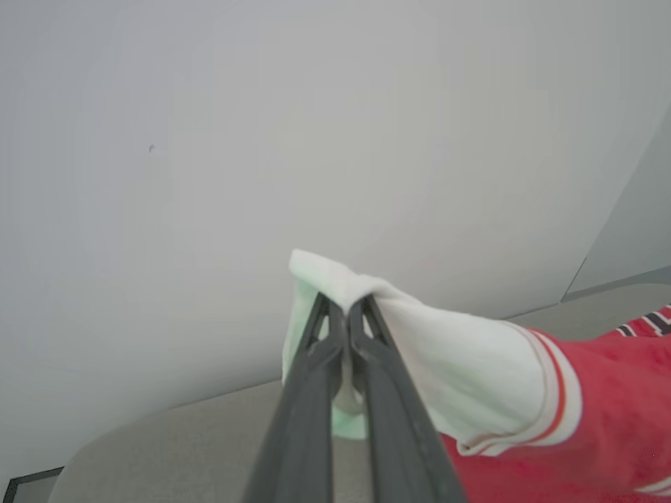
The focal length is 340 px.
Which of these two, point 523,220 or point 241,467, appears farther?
point 523,220

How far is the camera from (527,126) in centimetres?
45.2

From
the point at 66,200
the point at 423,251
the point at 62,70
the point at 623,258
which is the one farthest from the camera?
the point at 623,258

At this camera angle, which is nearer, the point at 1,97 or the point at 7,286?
the point at 1,97

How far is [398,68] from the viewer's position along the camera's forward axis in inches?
14.52

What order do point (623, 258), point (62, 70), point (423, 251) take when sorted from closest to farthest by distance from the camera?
point (62, 70) < point (423, 251) < point (623, 258)

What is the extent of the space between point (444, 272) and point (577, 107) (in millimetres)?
317

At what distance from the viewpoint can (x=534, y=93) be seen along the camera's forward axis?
1.388 ft

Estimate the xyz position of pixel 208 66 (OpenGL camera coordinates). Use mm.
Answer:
(-124, 180, -330)

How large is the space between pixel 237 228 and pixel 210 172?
8.4 cm

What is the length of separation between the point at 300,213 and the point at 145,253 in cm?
20.7

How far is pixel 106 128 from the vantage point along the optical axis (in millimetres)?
344

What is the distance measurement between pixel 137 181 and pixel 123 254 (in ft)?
0.36

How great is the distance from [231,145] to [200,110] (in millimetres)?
47

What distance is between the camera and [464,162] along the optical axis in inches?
18.35

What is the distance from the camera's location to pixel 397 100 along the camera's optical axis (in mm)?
391

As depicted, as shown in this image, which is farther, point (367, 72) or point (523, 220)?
point (523, 220)

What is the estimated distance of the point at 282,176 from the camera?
42.0 centimetres

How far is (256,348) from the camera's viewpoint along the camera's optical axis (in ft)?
2.03

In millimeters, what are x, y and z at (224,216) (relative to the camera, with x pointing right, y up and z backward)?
(-140, 44, -437)

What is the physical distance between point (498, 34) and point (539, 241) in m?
0.38

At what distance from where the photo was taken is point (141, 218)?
416mm

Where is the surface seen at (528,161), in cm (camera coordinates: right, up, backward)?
(28.3, 13.2, -49.1)
